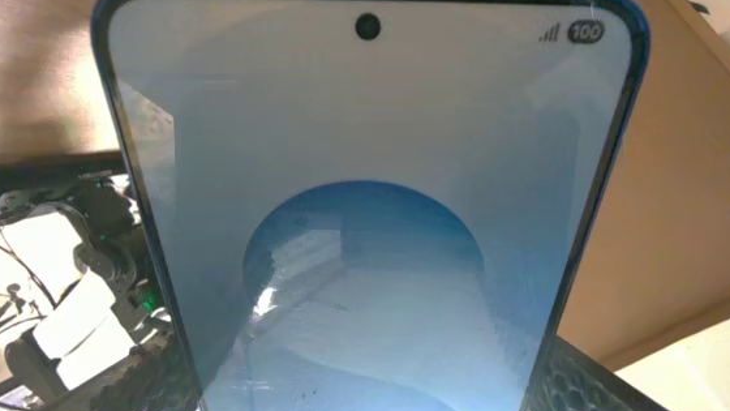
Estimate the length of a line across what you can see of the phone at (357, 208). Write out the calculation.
Actual size ≈ 7.5 cm
Edges: (141, 208), (595, 208)
Size in the image = 595 - 141 = 454 px
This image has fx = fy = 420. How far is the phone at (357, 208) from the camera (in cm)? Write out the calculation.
Distance = focal length · actual size / size in the image = 420 · 7.5 / 454 = 6.9 cm
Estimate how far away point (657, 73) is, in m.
0.74
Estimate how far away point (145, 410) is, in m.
0.07
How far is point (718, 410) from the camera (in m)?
0.86
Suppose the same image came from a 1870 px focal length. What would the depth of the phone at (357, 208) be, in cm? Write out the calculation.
Distance = focal length · actual size / size in the image = 1870 · 7.5 / 454 = 30.9 cm
